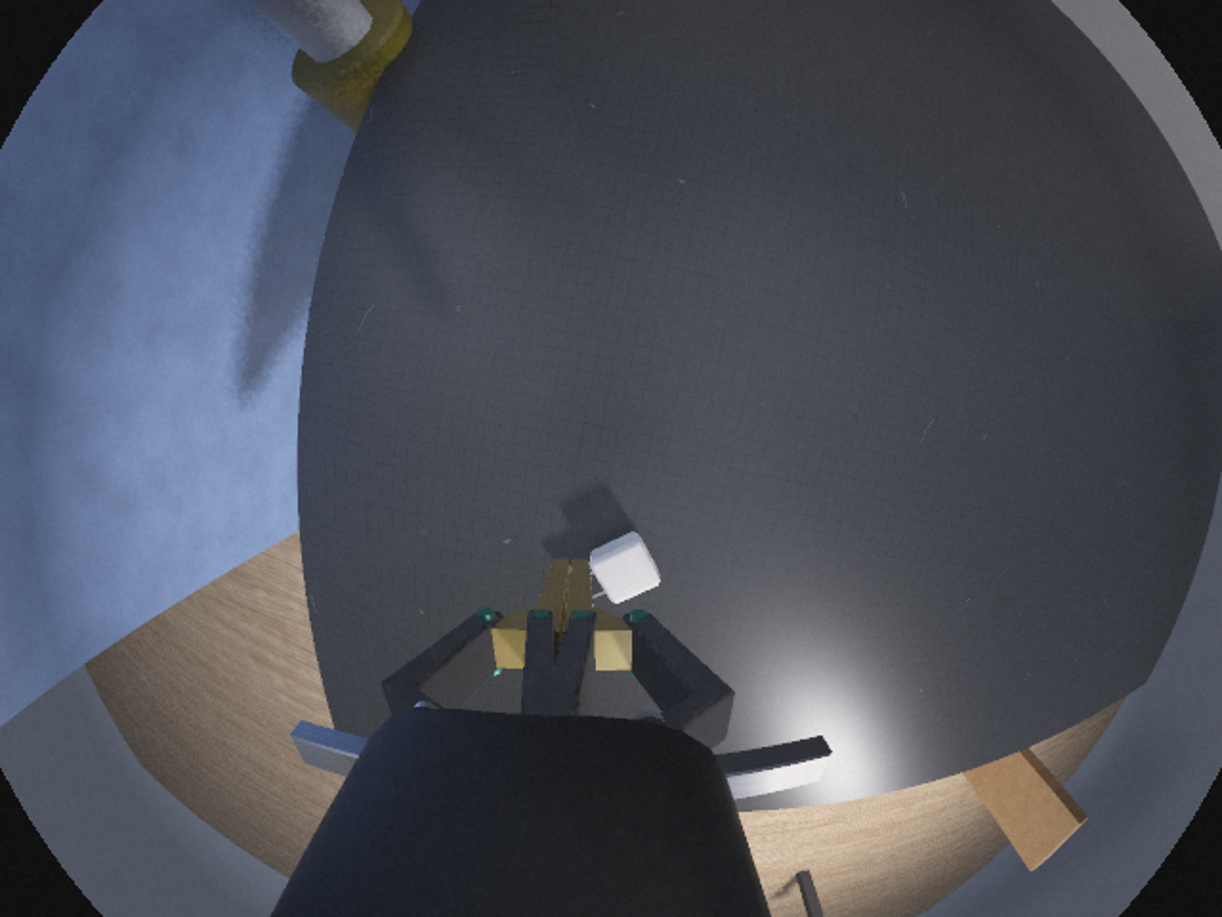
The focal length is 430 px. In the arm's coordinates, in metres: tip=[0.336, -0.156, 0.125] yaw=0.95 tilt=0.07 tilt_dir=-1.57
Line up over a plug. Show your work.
Plug: pixel (623, 568)
Going straight down, the gripper lands at: (584, 519)
Gap right in the image ≈ 0.020 m
Gap up in the image ≈ -0.019 m
Image right, in the arm's axes = (cos(yaw), sin(yaw)) = (cos(0.95), sin(0.95)) = (0.582, 0.813)
Image up, in the arm's axes = (-sin(yaw), cos(yaw)) = (-0.813, 0.582)
Move = gap right × image right + gap up × image up = 0.020 × (0.582, 0.813) + (-0.019) × (-0.813, 0.582) = (0.027, 0.005) m
New position = tip + move = (0.336, -0.156) + (0.027, 0.005) = (0.363, -0.151) m
Length of the move = √(0.027² + 0.005²) = 0.027 m
Already lined up (within 0.02 m)? 0.027 ≥ 0.02, so no
